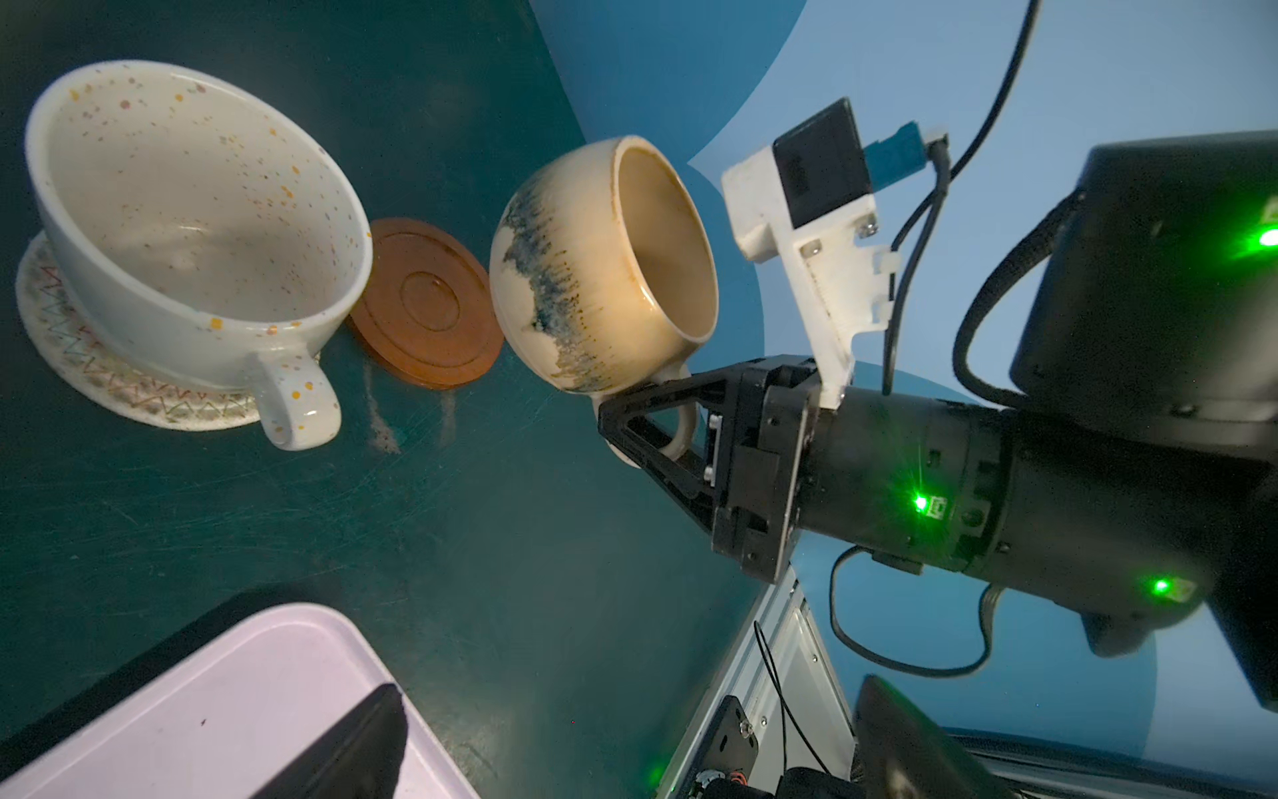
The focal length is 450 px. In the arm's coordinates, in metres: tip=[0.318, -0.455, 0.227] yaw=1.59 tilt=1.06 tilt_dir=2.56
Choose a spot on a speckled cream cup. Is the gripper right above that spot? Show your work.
Speckled cream cup: at (194, 228)
Where the gripper would land: (338, 651)
Offset right in the picture ≈ -0.098 m
Offset up in the picture ≈ 0.181 m
Picture right, in the arm's axes = (cos(yaw), sin(yaw)) = (cos(1.59), sin(1.59)) = (-0.019, 1.000)
Picture up, in the arm's axes = (-sin(yaw), cos(yaw)) = (-1.000, -0.019)
Move = offset right × picture right + offset up × picture up = -0.098 × (-0.019, 1.000) + 0.181 × (-1.000, -0.019) = (-0.179, -0.101) m
New position = tip + move = (0.318, -0.455) + (-0.179, -0.101) = (0.139, -0.556) m
Length of the move = √((-0.179)² + (-0.101)²) = 0.206 m
Lined up (within 0.02 m)? 0.206 ≥ 0.02, so no
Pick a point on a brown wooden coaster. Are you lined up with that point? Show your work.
Brown wooden coaster: at (425, 305)
Where the gripper would land: (338, 651)
Offset right in the picture ≈ 0.012 m
Offset up in the picture ≈ 0.196 m
Picture right, in the arm's axes = (cos(yaw), sin(yaw)) = (cos(1.59), sin(1.59)) = (-0.019, 1.000)
Picture up, in the arm's axes = (-sin(yaw), cos(yaw)) = (-1.000, -0.019)
Move = offset right × picture right + offset up × picture up = 0.012 × (-0.019, 1.000) + 0.196 × (-1.000, -0.019) = (-0.196, 0.008) m
New position = tip + move = (0.318, -0.455) + (-0.196, 0.008) = (0.122, -0.447) m
Length of the move = √((-0.196)² + 0.008²) = 0.196 m
Lined up (within 0.02 m)? 0.196 ≥ 0.02, so no
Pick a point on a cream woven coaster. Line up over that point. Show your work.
Cream woven coaster: at (104, 373)
Where the gripper would land: (338, 651)
Offset right in the picture ≈ -0.109 m
Offset up in the picture ≈ 0.108 m
Picture right, in the arm's axes = (cos(yaw), sin(yaw)) = (cos(1.59), sin(1.59)) = (-0.019, 1.000)
Picture up, in the arm's axes = (-sin(yaw), cos(yaw)) = (-1.000, -0.019)
Move = offset right × picture right + offset up × picture up = -0.109 × (-0.019, 1.000) + 0.108 × (-1.000, -0.019) = (-0.106, -0.111) m
New position = tip + move = (0.318, -0.455) + (-0.106, -0.111) = (0.212, -0.566) m
Length of the move = √((-0.106)² + (-0.111)²) = 0.153 m
Lined up already (within 0.02 m)? 0.153 ≥ 0.02, so no
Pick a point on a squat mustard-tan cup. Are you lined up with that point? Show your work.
Squat mustard-tan cup: at (601, 264)
Where the gripper would land: (338, 651)
Offset right in the picture ≈ 0.017 m
Offset up in the picture ≈ 0.131 m
Picture right, in the arm's axes = (cos(yaw), sin(yaw)) = (cos(1.59), sin(1.59)) = (-0.019, 1.000)
Picture up, in the arm's axes = (-sin(yaw), cos(yaw)) = (-1.000, -0.019)
Move = offset right × picture right + offset up × picture up = 0.017 × (-0.019, 1.000) + 0.131 × (-1.000, -0.019) = (-0.131, 0.015) m
New position = tip + move = (0.318, -0.455) + (-0.131, 0.015) = (0.187, -0.440) m
Length of the move = √((-0.131)² + 0.015²) = 0.132 m
Lined up (within 0.02 m)? 0.132 ≥ 0.02, so no
